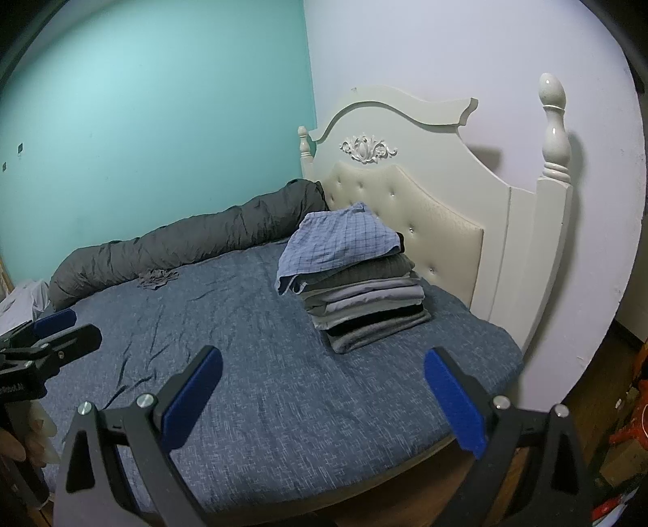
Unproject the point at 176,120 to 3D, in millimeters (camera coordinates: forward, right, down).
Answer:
(1055, -868, -934)

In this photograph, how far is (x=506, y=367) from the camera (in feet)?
1.24

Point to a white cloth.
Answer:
(22, 300)

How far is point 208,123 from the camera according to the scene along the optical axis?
1145 millimetres

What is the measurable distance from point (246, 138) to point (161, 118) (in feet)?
1.88

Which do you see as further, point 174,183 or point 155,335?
point 174,183

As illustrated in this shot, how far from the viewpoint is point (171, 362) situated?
1.847 feet

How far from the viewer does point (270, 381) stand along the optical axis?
492 mm

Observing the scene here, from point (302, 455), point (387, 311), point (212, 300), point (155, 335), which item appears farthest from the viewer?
point (212, 300)

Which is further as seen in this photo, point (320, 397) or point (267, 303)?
point (267, 303)

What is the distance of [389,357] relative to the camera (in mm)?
493

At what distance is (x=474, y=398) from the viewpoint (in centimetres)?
7.2

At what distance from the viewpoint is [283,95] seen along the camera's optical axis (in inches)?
48.05

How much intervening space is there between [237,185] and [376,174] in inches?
36.69

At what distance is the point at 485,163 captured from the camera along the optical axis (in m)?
0.50

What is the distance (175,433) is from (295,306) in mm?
678

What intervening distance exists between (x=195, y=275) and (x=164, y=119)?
3.265 feet

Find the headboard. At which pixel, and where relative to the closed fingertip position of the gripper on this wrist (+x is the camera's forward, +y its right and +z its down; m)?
(425, 202), offset (0.500, 0.279, -0.249)

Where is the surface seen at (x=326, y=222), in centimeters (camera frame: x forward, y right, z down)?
(59.5, 0.5, -13.7)
